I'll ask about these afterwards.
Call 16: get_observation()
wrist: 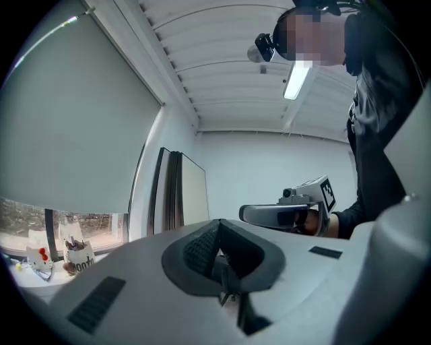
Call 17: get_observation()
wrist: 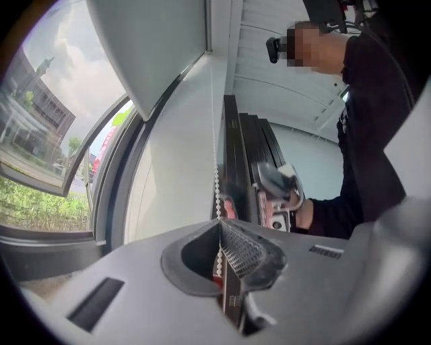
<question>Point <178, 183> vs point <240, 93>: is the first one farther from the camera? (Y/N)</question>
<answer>N</answer>
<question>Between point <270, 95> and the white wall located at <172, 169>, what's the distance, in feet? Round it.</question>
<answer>about 6 ft</answer>
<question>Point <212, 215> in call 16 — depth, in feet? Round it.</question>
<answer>about 6 ft</answer>
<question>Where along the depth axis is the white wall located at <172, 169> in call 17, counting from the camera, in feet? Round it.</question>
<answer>about 1 ft</answer>
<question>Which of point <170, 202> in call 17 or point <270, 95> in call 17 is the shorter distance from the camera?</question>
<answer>point <170, 202> in call 17</answer>
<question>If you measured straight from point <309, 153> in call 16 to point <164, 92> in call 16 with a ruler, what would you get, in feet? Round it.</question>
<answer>about 10 ft</answer>
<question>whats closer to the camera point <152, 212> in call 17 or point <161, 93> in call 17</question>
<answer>point <152, 212> in call 17</answer>
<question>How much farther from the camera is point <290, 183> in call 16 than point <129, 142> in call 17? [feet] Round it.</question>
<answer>5 ft</answer>
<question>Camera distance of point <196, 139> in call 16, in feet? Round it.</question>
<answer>about 8 ft</answer>
